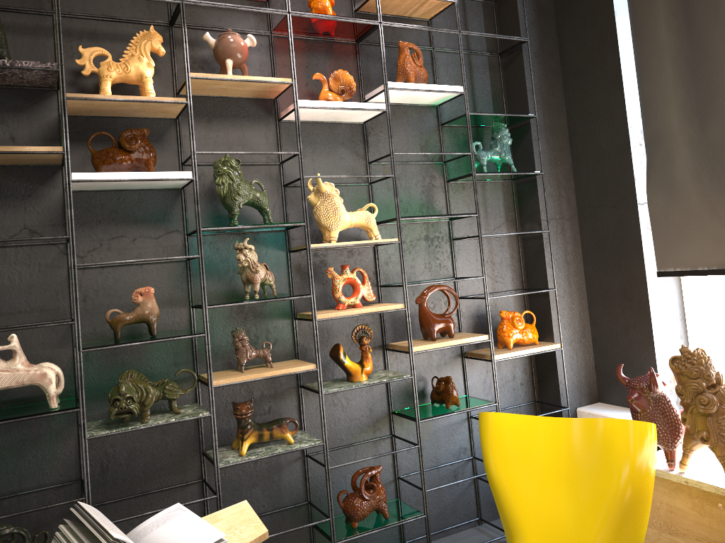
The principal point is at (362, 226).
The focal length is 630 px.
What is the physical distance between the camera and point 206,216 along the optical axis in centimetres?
298

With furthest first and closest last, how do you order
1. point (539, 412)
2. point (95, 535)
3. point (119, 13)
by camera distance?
point (539, 412) → point (119, 13) → point (95, 535)

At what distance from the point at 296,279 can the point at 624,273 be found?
6.09 ft

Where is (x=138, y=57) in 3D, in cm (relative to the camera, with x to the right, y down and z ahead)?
(-98, -74, 274)

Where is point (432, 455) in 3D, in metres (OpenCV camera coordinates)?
(0.38, 1.25, 3.41)

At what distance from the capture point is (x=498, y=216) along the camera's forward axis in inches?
149

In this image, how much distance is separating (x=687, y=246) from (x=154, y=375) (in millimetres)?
2675

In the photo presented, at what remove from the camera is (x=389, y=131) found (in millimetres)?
3174

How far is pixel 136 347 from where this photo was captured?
2.79 meters

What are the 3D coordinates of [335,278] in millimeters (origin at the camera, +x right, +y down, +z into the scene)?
(-131, 261, 3093)

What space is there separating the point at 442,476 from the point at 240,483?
1.13 meters

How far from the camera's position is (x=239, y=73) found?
10.3 feet

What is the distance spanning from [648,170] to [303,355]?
81.9 inches

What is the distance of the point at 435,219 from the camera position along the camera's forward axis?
351 centimetres

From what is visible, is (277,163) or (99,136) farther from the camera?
(277,163)

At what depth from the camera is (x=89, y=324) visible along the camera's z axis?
8.89ft

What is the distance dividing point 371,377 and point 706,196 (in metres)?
1.88

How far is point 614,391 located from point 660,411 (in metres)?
1.04

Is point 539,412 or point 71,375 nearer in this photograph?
point 71,375

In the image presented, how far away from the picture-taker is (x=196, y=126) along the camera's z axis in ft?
9.86

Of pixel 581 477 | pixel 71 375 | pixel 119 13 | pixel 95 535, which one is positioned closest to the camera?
pixel 95 535

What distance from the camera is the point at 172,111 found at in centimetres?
284
